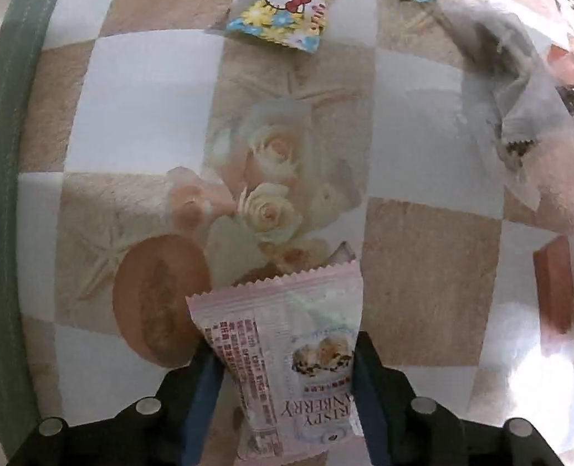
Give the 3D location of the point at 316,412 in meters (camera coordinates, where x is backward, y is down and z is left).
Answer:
(-0.109, 0.064, -0.011)

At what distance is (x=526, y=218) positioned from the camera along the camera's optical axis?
13.7cm

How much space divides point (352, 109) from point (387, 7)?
6.3 cm

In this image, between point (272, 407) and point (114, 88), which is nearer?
point (272, 407)

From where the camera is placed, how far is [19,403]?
0.367 ft

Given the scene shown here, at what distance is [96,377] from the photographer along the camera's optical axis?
0.418ft

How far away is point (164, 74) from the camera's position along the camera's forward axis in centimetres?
13.1

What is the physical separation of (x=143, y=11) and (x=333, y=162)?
12.0 centimetres

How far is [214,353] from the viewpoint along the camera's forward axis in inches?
3.98

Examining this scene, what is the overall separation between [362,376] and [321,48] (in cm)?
13.1

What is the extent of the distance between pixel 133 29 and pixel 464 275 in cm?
19.1

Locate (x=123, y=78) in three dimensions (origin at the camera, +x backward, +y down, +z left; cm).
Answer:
(-13.0, -7.1, 7.3)

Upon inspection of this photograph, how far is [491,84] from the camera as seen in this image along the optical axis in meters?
0.136

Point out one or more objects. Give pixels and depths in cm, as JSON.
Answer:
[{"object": "green-rimmed white box", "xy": [0, 166], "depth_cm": 11.7}, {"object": "pink foil cranberry-crisp packet", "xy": [288, 360], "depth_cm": 10.3}]

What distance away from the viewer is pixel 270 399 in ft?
0.350

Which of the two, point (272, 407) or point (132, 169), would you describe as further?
point (132, 169)

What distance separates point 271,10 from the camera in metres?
0.127
